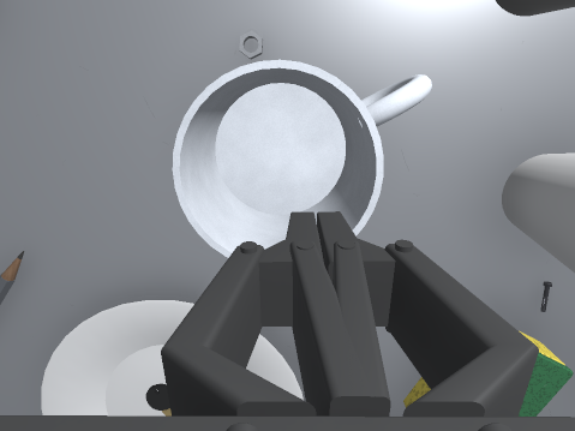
Out of the nut at pixel (245, 39) and the plate at pixel (130, 361), which is closer in? The nut.
How far back from the lens is the mug at pixel (282, 150)? No need to be exact. 234 millimetres.
is the camera less than 600 millimetres away from the bolt at pixel (545, 295) Yes.
Which is nearest the camera out of the spot at pixel (355, 34) and the key at pixel (159, 399)? The spot at pixel (355, 34).
Which is closest to the camera between the spot at pixel (250, 156) and the spot at pixel (373, 171)? The spot at pixel (373, 171).
Distance from camera to the spot at pixel (65, 183): does it exceed 150 millimetres? Yes.
Does the spot at pixel (148, 348) lie beyond 200 millimetres of the camera? Yes.
Is the spot at pixel (547, 300) less than 200 millimetres out from the lens? No.
